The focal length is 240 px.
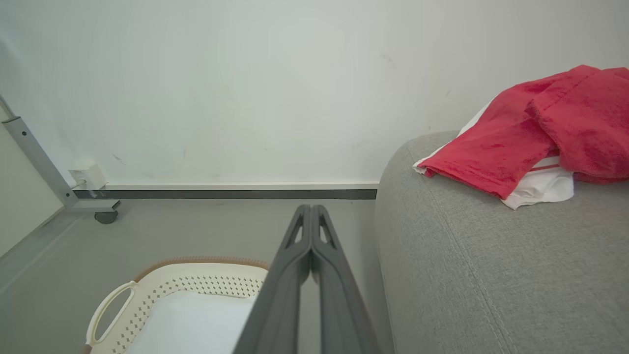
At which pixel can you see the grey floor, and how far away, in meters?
(196, 221), 0.791 meters

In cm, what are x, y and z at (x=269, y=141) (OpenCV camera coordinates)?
(-13.4, -16.5, 72.6)

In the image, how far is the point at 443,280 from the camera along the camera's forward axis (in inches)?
9.48

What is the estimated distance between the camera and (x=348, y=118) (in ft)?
2.170

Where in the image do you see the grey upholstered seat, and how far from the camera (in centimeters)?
(467, 275), 22.4 centimeters

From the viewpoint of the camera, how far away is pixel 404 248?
32.6 cm

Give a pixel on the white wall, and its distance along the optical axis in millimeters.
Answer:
(245, 73), 619 millimeters

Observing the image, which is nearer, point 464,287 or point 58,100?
point 464,287

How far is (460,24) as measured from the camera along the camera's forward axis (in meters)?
0.510

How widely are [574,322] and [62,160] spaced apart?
131.4cm

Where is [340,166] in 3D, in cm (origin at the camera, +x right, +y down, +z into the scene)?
(8.4, -9.2, 75.5)

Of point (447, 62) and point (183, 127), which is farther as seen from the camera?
point (183, 127)

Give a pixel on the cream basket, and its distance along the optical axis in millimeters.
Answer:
(196, 282), 500 millimeters

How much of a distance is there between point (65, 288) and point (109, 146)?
0.455 m

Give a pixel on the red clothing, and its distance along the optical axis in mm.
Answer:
(521, 137), 248 mm

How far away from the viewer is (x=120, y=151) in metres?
0.794

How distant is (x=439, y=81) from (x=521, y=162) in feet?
1.436

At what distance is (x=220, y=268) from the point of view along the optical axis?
47.7cm

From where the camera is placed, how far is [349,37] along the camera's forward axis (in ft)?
1.802

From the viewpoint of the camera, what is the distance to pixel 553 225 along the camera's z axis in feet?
0.708

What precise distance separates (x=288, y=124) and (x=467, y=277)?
586mm

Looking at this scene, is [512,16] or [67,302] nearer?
[512,16]
